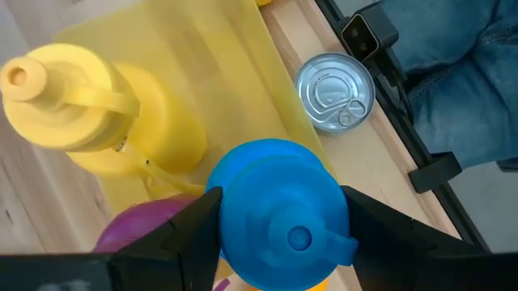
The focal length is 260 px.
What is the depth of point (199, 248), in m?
0.069
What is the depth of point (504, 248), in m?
1.006
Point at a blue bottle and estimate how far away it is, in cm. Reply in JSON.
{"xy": [279, 214], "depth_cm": 7.7}
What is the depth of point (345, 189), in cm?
10.1
